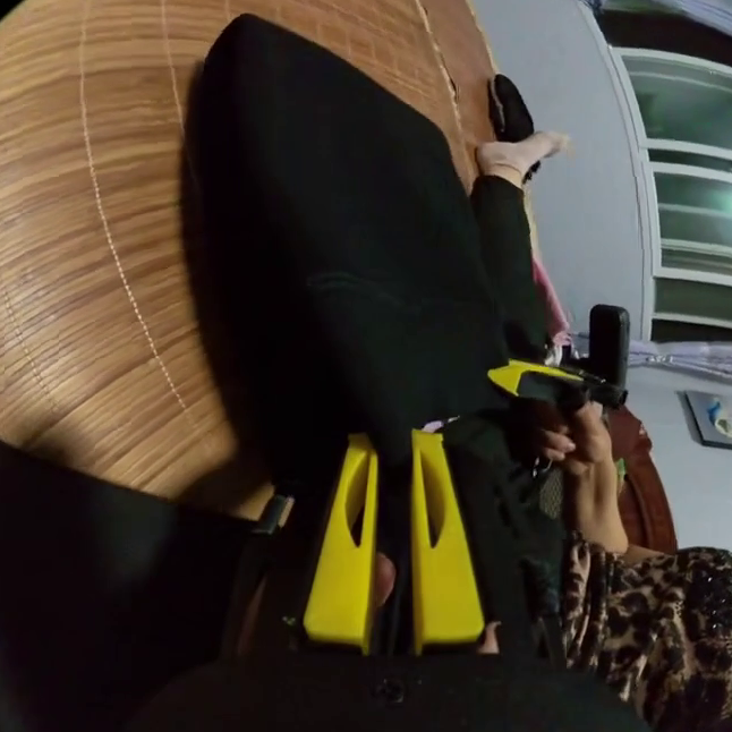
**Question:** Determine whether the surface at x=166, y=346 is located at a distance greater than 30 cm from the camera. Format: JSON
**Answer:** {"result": false}

